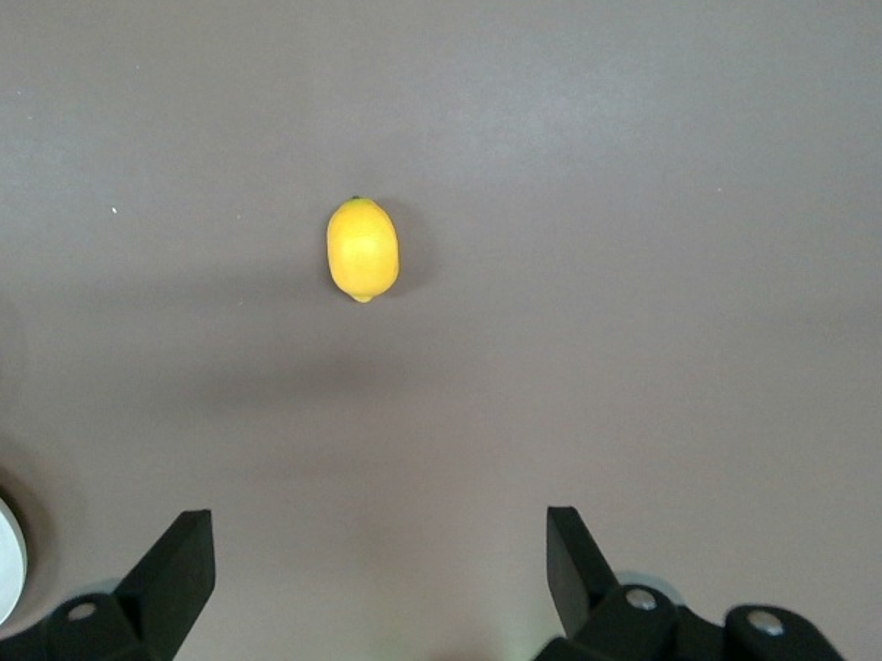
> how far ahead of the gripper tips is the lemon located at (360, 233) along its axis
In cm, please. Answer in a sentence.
To be level with the lemon located at (360, 233), the gripper must still advance 32.8 cm.
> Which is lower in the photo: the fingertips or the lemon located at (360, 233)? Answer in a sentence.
In the photo, the fingertips appear lower than the lemon located at (360, 233).
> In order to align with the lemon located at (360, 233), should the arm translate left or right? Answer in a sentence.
Measured against the claw, the lemon located at (360, 233) lies left.
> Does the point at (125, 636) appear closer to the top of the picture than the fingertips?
No.
